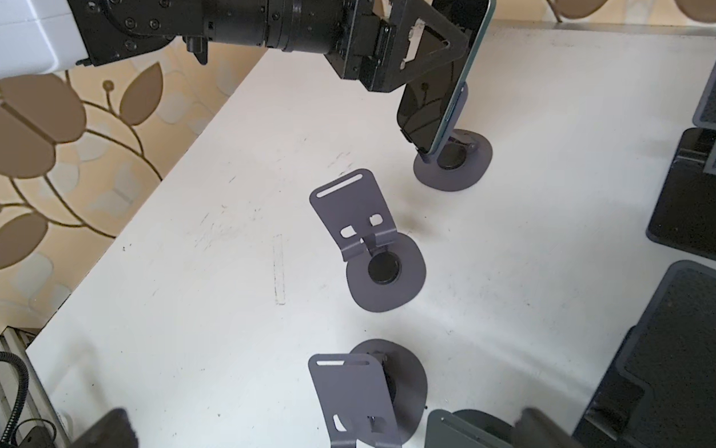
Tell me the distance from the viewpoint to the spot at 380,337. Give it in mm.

Maybe 381 millimetres.

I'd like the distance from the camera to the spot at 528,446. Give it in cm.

Its depth is about 9.2 centimetres.

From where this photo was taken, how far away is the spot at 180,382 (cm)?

The depth is 42.8 centimetres.

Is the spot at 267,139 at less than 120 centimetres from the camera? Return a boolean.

True

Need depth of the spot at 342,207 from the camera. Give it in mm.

Approximately 342 millimetres.

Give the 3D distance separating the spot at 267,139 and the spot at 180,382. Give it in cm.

Somewhere around 34.0 centimetres.

